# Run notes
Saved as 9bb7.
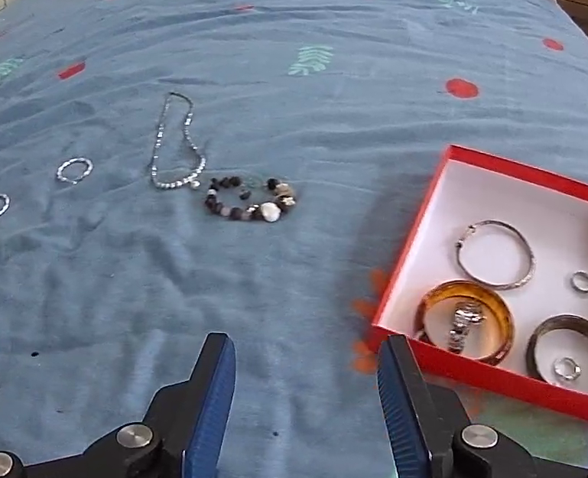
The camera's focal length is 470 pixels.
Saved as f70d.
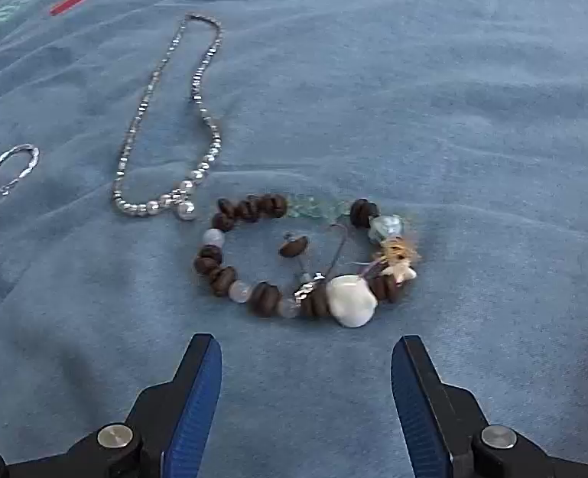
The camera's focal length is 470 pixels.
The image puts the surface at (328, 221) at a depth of 17.4 cm.
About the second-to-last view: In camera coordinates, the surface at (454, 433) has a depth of 7.8 cm.
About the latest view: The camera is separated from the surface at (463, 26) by 23.9 cm.
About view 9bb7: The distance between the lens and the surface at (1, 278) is 37.0 cm.
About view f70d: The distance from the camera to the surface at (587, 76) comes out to 19.5 cm.
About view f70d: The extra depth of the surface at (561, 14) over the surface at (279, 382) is 9.6 cm.
